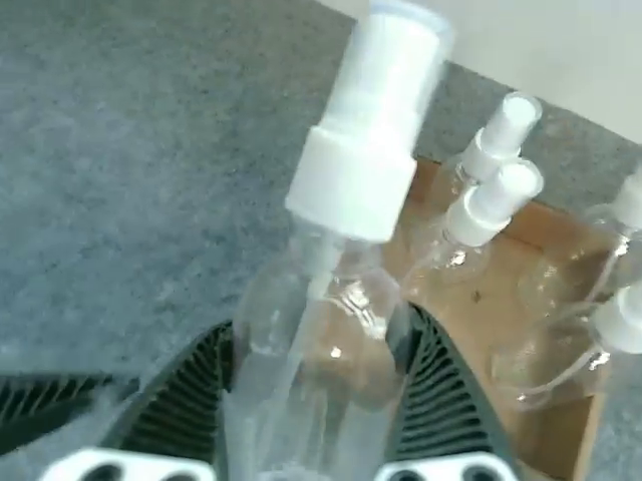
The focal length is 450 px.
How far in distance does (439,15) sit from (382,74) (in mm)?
338

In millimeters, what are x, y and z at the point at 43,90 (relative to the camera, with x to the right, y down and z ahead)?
(-242, -126, 380)

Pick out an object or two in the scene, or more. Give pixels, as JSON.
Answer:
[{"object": "clear bottle", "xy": [322, 350]}]

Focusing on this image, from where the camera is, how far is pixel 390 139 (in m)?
0.089

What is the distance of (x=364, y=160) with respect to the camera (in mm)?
88

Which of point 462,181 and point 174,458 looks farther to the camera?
point 462,181

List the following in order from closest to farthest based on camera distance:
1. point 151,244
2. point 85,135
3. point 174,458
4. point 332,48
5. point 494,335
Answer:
point 174,458 < point 494,335 < point 151,244 < point 85,135 < point 332,48

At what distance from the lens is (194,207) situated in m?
0.328

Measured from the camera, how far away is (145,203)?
330 millimetres

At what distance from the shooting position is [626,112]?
13.79 inches

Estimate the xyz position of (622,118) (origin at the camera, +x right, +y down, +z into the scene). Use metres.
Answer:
(0.227, -0.096, 0.355)

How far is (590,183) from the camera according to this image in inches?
13.46

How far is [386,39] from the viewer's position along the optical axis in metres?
0.086

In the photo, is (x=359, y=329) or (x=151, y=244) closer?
(x=359, y=329)

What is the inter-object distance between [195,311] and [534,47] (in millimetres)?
321

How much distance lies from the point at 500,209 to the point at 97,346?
247 millimetres

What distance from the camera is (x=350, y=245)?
0.097m

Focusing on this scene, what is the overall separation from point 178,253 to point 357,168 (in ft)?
0.820
